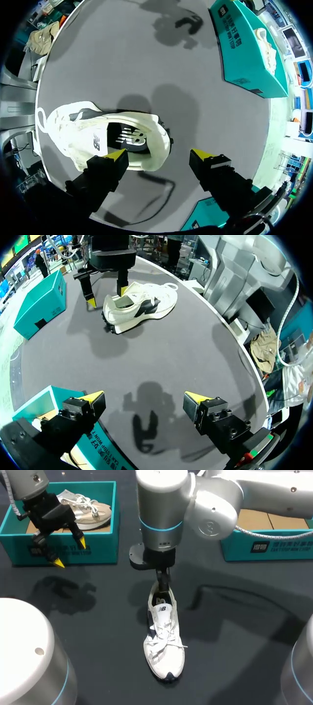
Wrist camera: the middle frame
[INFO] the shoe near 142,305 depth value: 0.30 m
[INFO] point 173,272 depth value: 1.86 m
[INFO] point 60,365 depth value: 0.26 m
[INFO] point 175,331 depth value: 0.37 m
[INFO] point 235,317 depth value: 0.81 m
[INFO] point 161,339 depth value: 0.35 m
